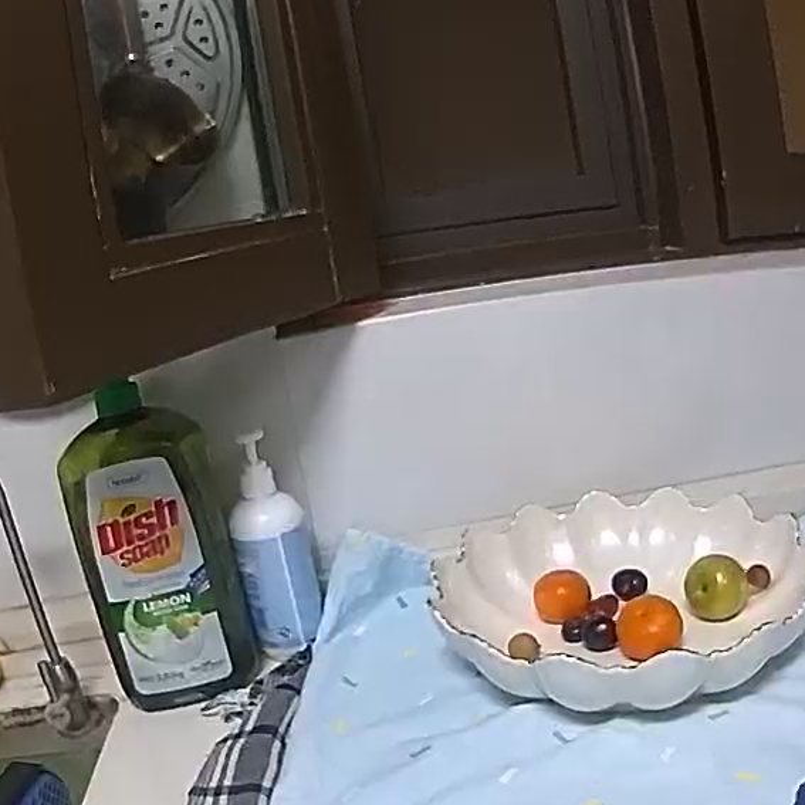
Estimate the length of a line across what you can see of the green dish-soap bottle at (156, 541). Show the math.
Actual span ≈ 11.1 cm
Endpoints: (82, 562), (226, 522)
Span in the image = sqrt((226 - 82)^2 + (562 - 522)^2) = 149 px
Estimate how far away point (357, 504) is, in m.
0.733
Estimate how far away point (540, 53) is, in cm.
76.3
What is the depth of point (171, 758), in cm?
57.7
